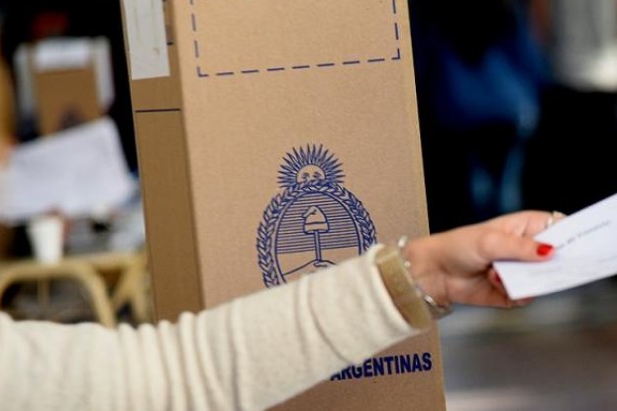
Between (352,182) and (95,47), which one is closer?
(352,182)

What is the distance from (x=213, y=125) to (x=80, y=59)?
5283 millimetres

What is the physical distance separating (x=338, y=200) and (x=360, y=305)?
3.44 ft

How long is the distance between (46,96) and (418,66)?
266 cm

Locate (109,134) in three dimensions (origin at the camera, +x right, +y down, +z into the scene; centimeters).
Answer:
(-51, -18, 765)

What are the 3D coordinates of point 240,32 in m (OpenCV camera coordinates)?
(-0.08, -0.20, 3.40)

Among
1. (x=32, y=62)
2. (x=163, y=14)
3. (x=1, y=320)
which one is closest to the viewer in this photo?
(x=1, y=320)

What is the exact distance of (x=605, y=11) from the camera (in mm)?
11299

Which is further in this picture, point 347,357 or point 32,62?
point 32,62

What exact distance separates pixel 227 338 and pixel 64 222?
17.6 feet

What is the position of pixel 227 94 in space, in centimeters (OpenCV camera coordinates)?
(-9, -13, 341)

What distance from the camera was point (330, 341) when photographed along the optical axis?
2.43 meters

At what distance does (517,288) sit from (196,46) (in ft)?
2.92

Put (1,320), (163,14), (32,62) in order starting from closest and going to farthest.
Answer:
(1,320) < (163,14) < (32,62)

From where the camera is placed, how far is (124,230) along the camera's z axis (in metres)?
7.75

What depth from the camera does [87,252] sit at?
7.49m

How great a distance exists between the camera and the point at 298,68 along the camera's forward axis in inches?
135

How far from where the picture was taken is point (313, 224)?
3.50 metres

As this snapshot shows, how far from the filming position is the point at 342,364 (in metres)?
2.46

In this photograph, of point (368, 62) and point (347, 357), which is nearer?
point (347, 357)

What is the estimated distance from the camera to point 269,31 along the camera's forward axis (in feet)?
11.2

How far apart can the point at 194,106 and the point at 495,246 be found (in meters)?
0.80

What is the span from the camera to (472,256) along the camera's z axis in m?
2.66
